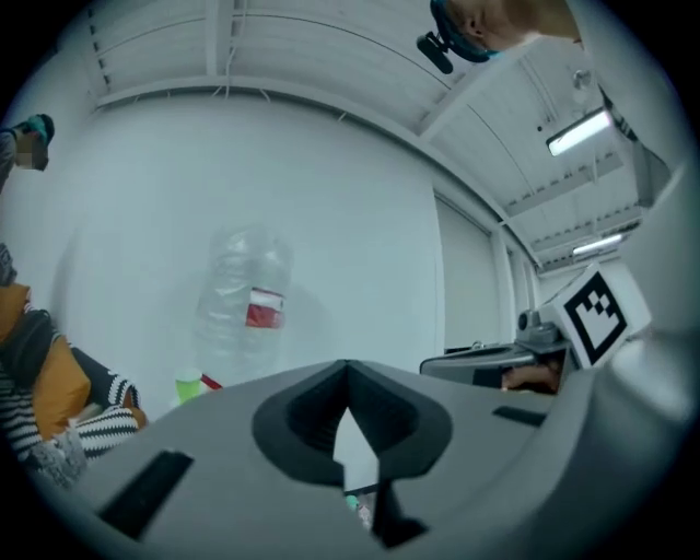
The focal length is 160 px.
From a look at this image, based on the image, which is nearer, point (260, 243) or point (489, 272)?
point (260, 243)

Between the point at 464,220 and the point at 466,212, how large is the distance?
12.4 centimetres

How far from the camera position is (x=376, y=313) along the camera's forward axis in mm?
821

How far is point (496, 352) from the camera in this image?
0.406 ft

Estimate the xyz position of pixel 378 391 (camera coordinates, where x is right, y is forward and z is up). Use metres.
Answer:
(0.014, 0.073, -0.056)

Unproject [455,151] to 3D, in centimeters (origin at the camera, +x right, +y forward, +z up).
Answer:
(108.9, 127.7, 132.7)

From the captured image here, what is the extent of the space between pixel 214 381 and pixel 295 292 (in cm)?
44.6

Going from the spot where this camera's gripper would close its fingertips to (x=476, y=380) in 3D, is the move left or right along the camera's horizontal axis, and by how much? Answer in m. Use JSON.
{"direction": "right", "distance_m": 0.092}

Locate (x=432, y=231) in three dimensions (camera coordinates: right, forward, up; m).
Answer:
(0.633, 1.165, 0.372)

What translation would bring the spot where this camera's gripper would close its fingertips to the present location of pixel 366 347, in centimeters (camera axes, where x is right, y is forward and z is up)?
(7.3, 65.2, -27.5)

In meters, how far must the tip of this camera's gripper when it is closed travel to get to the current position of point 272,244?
0.431

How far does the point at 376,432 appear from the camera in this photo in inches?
2.86

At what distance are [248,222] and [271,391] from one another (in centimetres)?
81.3

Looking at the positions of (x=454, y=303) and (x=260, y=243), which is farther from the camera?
(x=454, y=303)

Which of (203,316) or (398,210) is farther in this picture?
(398,210)

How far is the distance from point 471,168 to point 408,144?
0.799 metres

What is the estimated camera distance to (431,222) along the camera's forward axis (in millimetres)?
1188

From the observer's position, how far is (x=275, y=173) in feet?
2.535

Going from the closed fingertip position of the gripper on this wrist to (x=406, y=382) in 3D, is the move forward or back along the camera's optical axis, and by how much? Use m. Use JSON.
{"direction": "back", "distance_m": 0.036}

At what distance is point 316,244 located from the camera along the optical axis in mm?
778

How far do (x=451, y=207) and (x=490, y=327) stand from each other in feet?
5.078

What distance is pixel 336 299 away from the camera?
75.7cm

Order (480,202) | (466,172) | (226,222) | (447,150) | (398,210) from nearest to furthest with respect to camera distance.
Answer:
(226,222), (398,210), (447,150), (466,172), (480,202)

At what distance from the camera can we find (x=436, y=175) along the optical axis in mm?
1472

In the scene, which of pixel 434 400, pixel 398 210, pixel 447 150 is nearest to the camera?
pixel 434 400

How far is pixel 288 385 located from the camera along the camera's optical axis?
0.070 metres

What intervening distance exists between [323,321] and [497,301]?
7.818 feet
